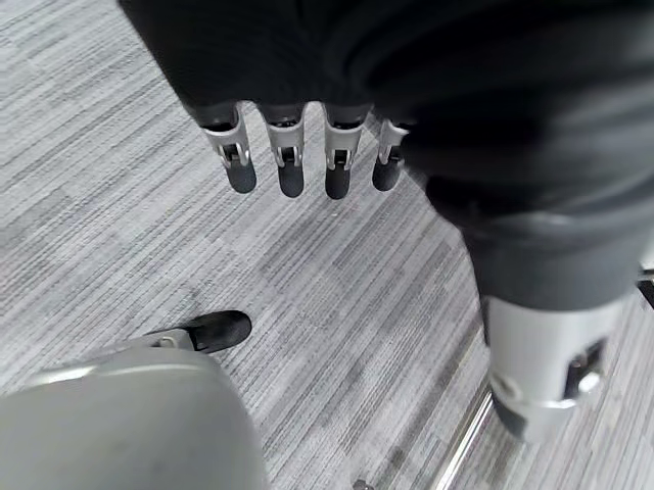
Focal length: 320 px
> What is the direct line distance between the surface at (625, 189) and the surface at (484, 375)? Measure in mm.
approx. 871 mm
> What is the direct line distance between the surface at (291, 272) and the surface at (339, 135)? Measure in mm.
approx. 521 mm
> What is the direct line distance between the surface at (38, 327) and the surface at (174, 136)? Measure in mm.
approx. 391 mm
> Out of the surface at (440, 432) and the surface at (174, 136), which is closer in?
the surface at (174, 136)
> Tell me how far into the scene the surface at (339, 135) sits, measured from the camera. Measure in mm.
approx. 144 mm
> Estimate depth: the surface at (291, 272). Measure in mm.
approx. 652 mm
